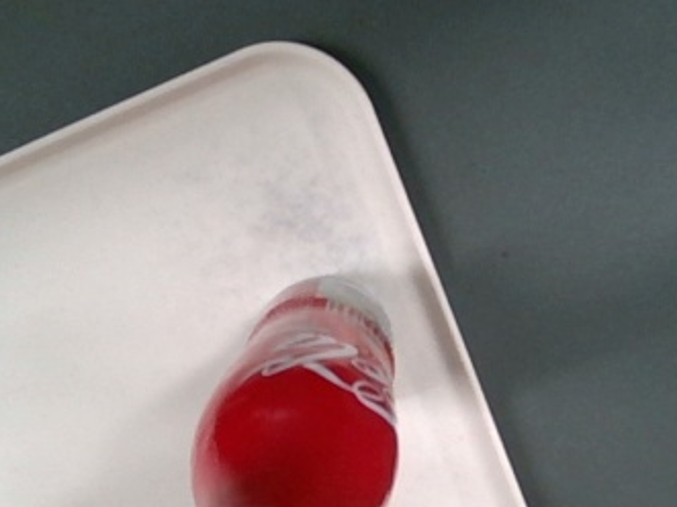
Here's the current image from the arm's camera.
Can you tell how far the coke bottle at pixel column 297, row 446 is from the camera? 16.6 cm
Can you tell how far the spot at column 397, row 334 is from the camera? 29.4 cm
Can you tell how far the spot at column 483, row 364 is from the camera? 29.6 cm
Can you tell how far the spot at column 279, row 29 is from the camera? 28.1 cm
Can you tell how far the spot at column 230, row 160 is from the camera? 28.6 cm
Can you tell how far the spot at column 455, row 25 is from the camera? 27.9 cm
